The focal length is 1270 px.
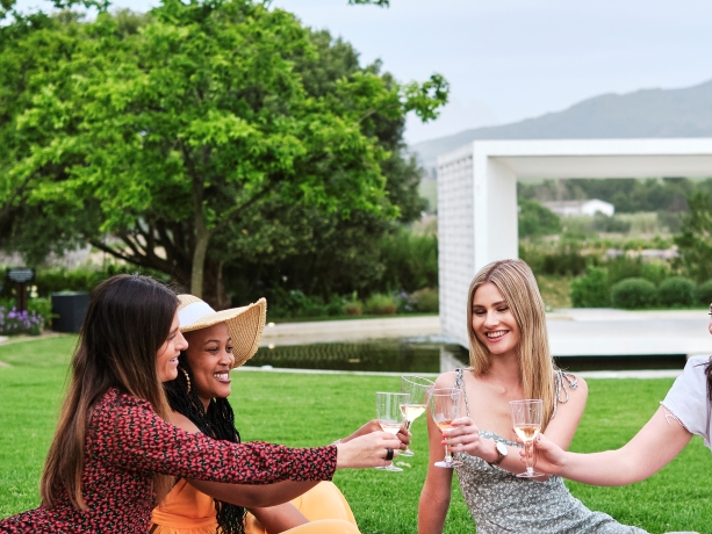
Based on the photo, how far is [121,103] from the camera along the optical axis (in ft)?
55.1

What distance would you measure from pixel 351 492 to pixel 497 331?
11.2 feet

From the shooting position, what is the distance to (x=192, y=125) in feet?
55.4

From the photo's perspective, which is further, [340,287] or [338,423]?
[340,287]

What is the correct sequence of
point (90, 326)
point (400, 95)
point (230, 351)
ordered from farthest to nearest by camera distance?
point (400, 95), point (230, 351), point (90, 326)

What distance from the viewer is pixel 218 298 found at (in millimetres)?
27954

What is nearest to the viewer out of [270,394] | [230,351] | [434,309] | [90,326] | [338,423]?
[90,326]

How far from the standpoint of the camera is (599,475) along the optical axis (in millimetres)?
4253

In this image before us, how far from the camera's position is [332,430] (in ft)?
32.2

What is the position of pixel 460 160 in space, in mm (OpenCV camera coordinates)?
(1590, -1614, 19205)

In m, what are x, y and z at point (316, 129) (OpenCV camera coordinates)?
(-0.54, -1.90, 17.59)

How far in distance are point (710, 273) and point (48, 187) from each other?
1542 cm

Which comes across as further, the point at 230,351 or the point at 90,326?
the point at 230,351

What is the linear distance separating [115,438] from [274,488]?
0.58 m

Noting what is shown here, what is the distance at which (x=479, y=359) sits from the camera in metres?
4.66

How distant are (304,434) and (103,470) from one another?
5.76 m

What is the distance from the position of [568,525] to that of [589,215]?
67544mm

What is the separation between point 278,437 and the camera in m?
9.48

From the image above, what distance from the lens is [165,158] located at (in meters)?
18.0

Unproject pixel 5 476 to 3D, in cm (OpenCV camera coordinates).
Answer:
(-219, 131, 798)

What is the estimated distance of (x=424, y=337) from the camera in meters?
22.2

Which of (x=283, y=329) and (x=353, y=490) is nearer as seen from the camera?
(x=353, y=490)

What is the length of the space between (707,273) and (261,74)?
1384cm
